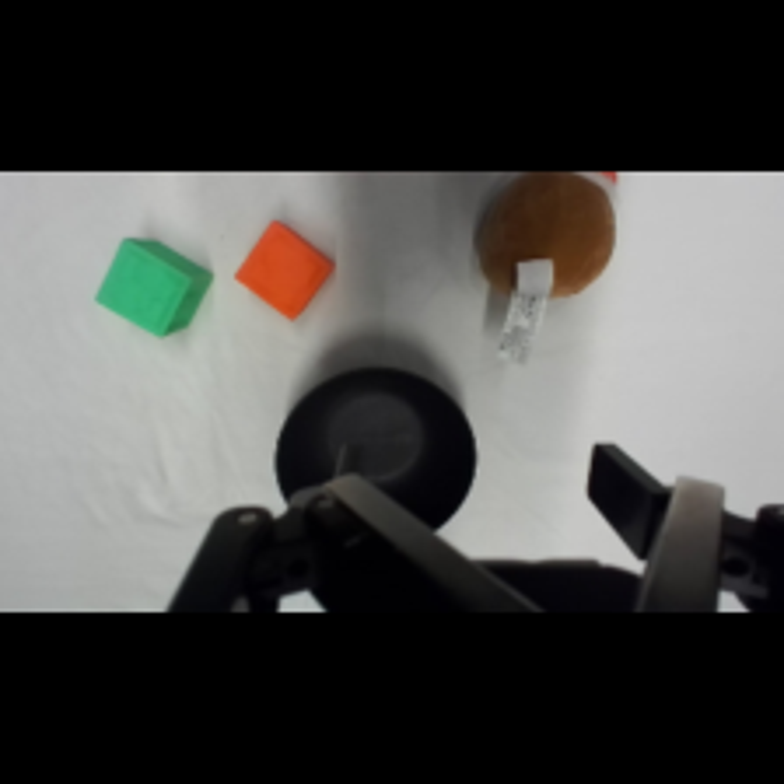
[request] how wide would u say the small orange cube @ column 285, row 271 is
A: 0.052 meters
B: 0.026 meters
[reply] A
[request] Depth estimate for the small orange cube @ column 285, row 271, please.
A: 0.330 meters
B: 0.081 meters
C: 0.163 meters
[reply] A
